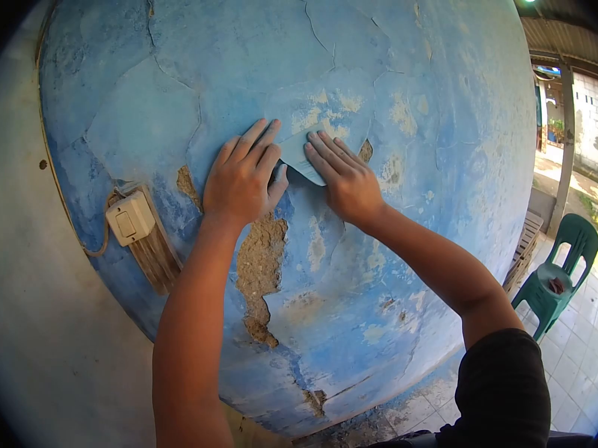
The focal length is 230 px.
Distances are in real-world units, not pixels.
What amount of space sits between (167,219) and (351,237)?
339mm

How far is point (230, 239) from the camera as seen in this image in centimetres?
30.0

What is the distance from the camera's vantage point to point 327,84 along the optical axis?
317mm

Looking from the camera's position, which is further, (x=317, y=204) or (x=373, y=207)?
(x=317, y=204)

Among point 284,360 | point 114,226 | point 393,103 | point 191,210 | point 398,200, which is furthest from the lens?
point 284,360

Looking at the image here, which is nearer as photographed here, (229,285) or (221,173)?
(221,173)

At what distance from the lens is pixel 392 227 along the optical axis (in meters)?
0.329

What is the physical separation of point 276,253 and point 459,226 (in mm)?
543

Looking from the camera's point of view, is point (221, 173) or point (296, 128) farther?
point (296, 128)

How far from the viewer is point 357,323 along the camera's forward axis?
57.4 cm

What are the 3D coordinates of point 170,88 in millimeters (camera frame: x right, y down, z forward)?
(-184, -193, 246)

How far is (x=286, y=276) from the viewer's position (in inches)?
16.98

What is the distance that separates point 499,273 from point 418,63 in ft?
4.133

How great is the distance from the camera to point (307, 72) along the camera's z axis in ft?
0.986

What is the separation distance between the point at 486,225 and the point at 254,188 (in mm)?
835

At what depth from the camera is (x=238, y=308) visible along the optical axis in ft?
1.399

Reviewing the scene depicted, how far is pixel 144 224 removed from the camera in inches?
10.16

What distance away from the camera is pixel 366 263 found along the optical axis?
1.612ft

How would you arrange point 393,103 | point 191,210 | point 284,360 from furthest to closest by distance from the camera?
1. point 284,360
2. point 393,103
3. point 191,210

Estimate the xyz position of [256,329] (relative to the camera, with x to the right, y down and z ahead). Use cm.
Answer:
(-9.6, 23.4, 46.4)

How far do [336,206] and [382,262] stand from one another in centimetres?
24.7

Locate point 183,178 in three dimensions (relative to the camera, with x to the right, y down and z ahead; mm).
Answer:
(-172, -69, 307)

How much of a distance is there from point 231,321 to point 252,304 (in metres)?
0.065
